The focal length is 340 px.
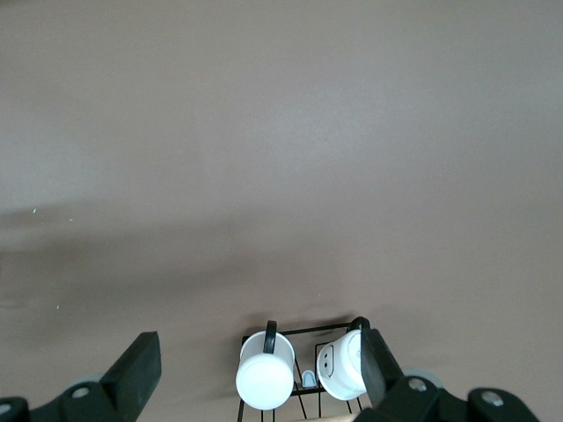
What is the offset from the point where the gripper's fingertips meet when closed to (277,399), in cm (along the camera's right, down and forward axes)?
(0.2, 22.1, 34.3)

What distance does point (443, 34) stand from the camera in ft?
1.903

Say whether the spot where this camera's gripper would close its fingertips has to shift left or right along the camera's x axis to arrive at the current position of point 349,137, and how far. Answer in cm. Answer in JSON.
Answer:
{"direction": "right", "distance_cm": 12.8}

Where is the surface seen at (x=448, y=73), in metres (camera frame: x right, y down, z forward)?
(0.287, -0.243, 0.589)

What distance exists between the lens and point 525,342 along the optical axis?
0.664 meters

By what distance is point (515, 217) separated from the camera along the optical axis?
2.061 feet

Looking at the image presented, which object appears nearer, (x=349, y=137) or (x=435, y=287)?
(x=349, y=137)

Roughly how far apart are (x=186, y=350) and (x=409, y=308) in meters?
0.437

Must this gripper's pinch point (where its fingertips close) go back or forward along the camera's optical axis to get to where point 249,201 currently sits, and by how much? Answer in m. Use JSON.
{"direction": "forward", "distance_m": 0.453}

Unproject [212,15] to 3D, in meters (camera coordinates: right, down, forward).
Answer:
(-0.120, -0.333, 0.570)

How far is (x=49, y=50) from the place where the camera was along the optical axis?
573mm

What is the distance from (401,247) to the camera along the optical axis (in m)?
0.633

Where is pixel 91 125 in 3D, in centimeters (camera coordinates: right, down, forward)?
(-33.6, -15.3, 59.2)

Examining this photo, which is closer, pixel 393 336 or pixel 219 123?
pixel 219 123

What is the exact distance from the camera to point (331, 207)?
0.621 m

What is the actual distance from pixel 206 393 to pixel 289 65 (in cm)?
63.9

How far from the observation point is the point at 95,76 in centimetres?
58.1

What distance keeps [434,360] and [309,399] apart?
0.258 m

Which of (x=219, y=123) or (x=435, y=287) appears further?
(x=435, y=287)

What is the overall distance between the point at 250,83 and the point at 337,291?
0.410 meters

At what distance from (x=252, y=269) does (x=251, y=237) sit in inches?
2.37

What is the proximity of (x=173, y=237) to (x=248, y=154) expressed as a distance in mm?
205

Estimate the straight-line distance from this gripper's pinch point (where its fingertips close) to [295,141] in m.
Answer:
0.478

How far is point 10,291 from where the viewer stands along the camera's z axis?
633 millimetres

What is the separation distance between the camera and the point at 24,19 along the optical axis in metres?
0.566
